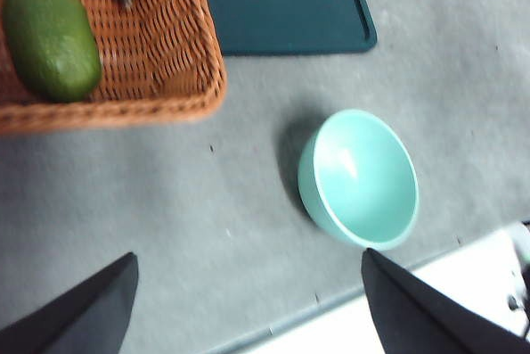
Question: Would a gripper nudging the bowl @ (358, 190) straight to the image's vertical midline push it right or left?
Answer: left

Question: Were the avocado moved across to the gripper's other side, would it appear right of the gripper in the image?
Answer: yes

